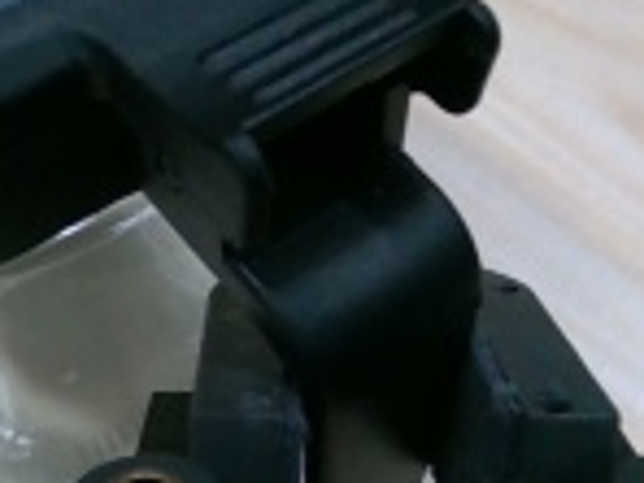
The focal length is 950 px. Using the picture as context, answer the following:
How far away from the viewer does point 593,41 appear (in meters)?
0.20

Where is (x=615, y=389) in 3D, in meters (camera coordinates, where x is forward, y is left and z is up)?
(0.157, -0.048, -0.025)

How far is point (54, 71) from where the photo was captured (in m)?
0.07

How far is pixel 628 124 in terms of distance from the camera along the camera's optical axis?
188mm

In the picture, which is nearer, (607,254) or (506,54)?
(607,254)

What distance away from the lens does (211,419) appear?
0.07 metres

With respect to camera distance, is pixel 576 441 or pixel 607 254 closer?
pixel 576 441

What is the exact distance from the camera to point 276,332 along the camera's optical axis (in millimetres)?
77

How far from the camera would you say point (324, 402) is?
7.8 centimetres

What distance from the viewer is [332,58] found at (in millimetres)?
72

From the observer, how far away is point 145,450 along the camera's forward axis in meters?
0.08

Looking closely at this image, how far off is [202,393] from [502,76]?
13.2 cm

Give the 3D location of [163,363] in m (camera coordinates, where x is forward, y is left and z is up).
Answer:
(0.135, 0.023, -0.018)

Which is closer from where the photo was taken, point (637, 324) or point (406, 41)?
point (406, 41)

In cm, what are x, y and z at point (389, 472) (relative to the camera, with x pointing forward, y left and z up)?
(9.0, -0.6, -2.2)

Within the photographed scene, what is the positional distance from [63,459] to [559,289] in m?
0.09

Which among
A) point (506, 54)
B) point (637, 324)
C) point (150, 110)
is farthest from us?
point (506, 54)

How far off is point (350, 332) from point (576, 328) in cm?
9.5

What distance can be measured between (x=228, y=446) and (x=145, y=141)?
25mm

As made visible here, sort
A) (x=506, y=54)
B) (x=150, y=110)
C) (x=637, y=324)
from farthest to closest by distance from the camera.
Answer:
(x=506, y=54), (x=637, y=324), (x=150, y=110)

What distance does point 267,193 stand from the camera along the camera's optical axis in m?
0.07

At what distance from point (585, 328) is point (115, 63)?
11.3 centimetres
